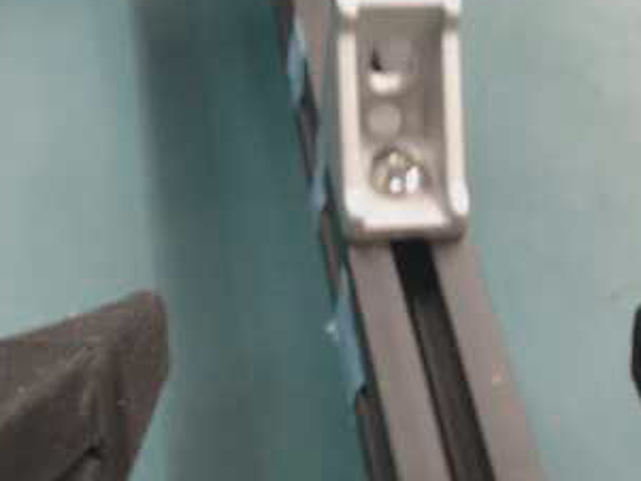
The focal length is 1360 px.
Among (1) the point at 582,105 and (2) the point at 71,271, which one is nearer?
(2) the point at 71,271

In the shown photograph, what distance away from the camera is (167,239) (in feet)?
0.827

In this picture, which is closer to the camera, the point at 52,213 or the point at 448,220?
the point at 448,220

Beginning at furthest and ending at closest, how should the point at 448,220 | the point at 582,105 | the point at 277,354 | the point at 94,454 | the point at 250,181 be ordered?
the point at 582,105 → the point at 250,181 → the point at 277,354 → the point at 448,220 → the point at 94,454

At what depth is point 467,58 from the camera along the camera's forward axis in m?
0.299

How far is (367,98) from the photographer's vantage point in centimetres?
21.4

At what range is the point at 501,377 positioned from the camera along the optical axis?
0.612 feet

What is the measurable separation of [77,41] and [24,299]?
2.91 inches

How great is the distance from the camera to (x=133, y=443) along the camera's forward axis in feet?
0.512

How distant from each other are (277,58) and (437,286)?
0.347ft

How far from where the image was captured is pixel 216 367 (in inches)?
9.13

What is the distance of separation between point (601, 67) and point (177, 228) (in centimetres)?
10.7

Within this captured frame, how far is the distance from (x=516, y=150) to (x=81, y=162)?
0.288 ft

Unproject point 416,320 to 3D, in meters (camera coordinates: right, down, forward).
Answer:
(0.014, 0.012, 0.199)

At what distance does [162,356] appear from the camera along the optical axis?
16.7 cm

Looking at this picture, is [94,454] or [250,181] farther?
[250,181]

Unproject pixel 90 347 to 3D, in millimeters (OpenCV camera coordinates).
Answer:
(-23, 11, 137)

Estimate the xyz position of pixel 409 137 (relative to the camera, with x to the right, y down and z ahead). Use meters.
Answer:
(0.014, -0.016, 0.215)

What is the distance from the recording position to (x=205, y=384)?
22.9cm

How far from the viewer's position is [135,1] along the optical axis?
30.3cm

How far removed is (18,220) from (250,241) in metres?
0.043

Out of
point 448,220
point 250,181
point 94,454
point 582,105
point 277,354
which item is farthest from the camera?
point 582,105

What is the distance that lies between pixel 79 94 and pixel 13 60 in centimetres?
1.8
